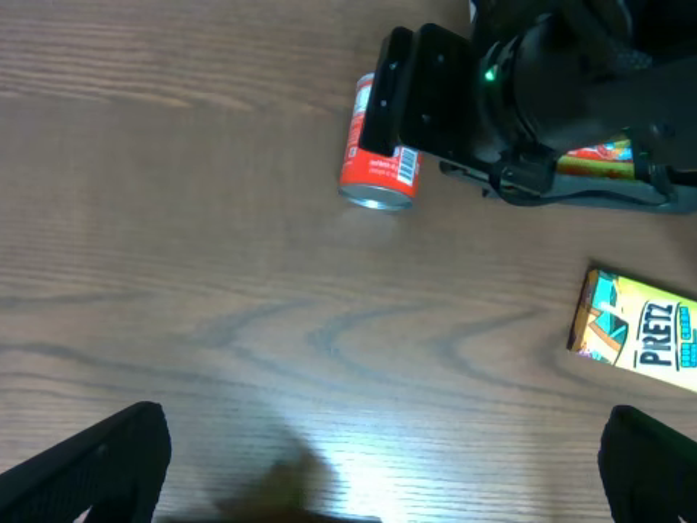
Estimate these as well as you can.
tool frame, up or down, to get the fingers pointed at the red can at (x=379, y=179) down
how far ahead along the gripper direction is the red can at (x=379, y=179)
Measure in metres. 0.30
